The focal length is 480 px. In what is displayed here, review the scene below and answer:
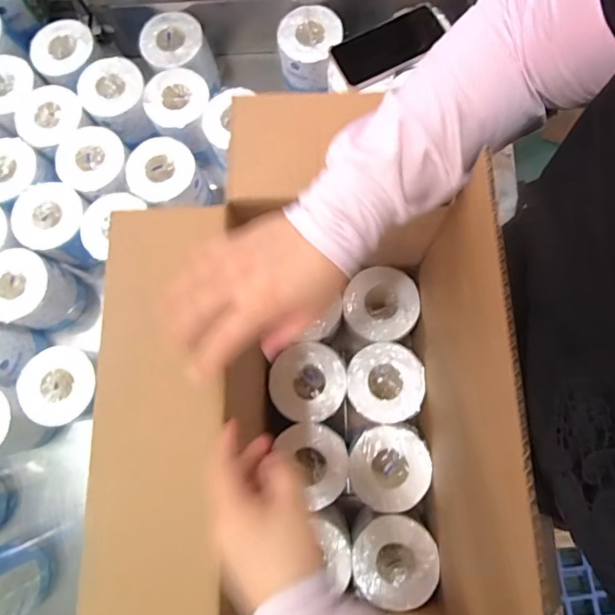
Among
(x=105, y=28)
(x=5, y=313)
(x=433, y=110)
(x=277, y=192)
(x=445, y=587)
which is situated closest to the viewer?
(x=433, y=110)

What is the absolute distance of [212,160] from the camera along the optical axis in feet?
2.50

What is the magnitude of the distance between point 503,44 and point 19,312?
637mm

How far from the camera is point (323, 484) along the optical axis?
57.0cm

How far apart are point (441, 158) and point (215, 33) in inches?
27.32

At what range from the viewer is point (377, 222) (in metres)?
0.33

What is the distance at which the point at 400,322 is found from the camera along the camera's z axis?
0.59 metres

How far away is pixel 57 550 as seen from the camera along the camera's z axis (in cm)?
71.6

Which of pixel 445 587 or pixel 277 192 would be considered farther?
pixel 445 587

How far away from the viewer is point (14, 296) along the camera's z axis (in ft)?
2.11

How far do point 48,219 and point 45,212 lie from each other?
0.034ft

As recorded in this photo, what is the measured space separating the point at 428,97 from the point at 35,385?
580 millimetres

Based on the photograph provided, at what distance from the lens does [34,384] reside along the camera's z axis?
623 mm

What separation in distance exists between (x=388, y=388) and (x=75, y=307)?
47.0cm

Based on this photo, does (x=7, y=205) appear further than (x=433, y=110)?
Yes

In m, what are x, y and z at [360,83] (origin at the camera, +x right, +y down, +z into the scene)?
(0.074, -0.313, 0.641)

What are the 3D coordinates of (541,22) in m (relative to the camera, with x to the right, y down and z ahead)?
(0.146, -0.178, 0.281)

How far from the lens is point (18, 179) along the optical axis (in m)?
0.68

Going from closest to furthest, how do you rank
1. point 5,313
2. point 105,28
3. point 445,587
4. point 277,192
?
1. point 277,192
2. point 445,587
3. point 5,313
4. point 105,28

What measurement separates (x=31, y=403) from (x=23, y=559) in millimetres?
210

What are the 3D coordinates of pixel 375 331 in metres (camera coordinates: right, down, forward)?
(0.085, 0.027, 0.587)

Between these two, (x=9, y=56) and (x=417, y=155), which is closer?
(x=417, y=155)

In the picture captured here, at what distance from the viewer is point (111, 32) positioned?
2.461 ft
